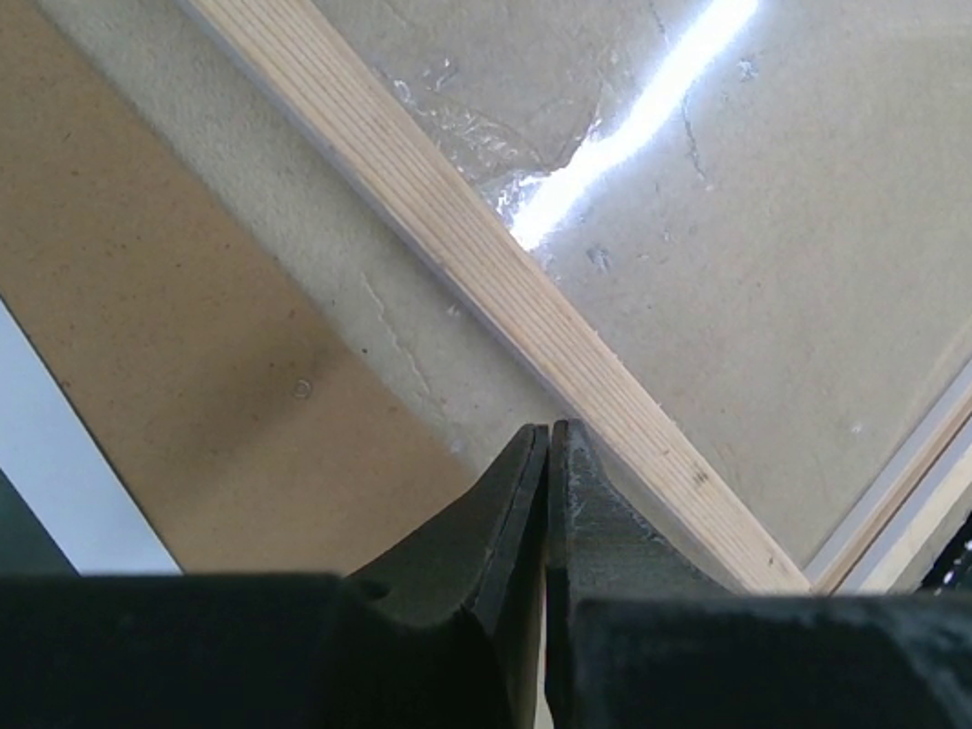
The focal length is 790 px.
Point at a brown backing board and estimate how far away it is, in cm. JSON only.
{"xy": [284, 472], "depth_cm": 18.3}
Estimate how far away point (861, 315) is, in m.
0.28
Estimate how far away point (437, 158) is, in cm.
18.1
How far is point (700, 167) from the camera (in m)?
0.23
